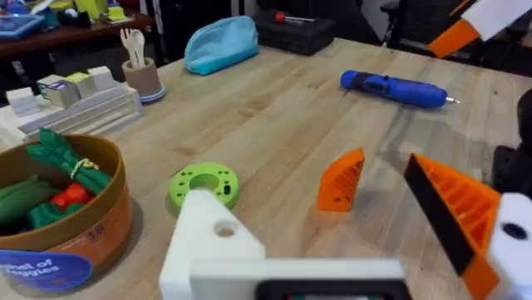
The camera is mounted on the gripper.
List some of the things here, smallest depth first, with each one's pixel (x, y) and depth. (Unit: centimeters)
brown vegetable basket: [98, 232]; 27.2 cm
green toy asparagus: [53, 148]; 29.9 cm
red toy tomato: [76, 192]; 30.4 cm
orange plastic wedge: [337, 189]; 35.7 cm
green plastic ring: [224, 182]; 39.0 cm
small white box: [22, 102]; 43.6 cm
small white box: [63, 94]; 45.7 cm
small white box: [42, 84]; 46.2 cm
small white box: [84, 83]; 48.5 cm
small white box: [102, 77]; 50.6 cm
wooden utensil cup: [145, 80]; 56.7 cm
blue electric screwdriver: [416, 93]; 58.1 cm
teal zipper pouch: [224, 42]; 71.9 cm
black case: [307, 37]; 77.5 cm

